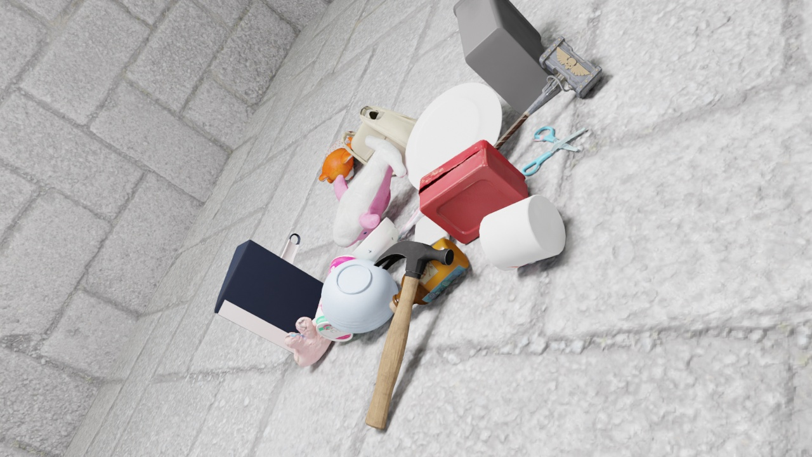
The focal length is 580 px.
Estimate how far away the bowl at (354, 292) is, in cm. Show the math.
Endpoints: (321, 292), (398, 292)
Real span ≈ 14.5 cm
Span in the image = 398 − 321 = 77 px
Depth = focal length × real span ÷ span in the image = 580 × 14.5 ÷ 77 = 109.2 cm
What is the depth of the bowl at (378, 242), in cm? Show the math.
Endpoints: (356, 258), (392, 222)
Real span ≈ 10.3 cm
Span in the image = √((392 − 356)² + (258 − 222)²) = 51 px
Depth = focal length × real span ÷ span in the image = 580 × 10.3 ÷ 51 = 117.1 cm
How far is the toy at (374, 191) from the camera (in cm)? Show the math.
Endpoints: (389, 142), (335, 243)
Real span ≈ 25.5 cm
Span in the image = √((389 − 335)² + (243 − 142)²) = 115 px
Depth = focal length × real span ÷ span in the image = 580 × 25.5 ÷ 115 = 128.6 cm
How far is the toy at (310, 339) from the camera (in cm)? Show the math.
Endpoints: (295, 323), (324, 354)
Real span ≈ 8.7 cm
Span in the image = √((324 − 295)² + (354 − 323)²) = 42 px
Depth = focal length × real span ÷ span in the image = 580 × 8.7 ÷ 42 = 120.1 cm
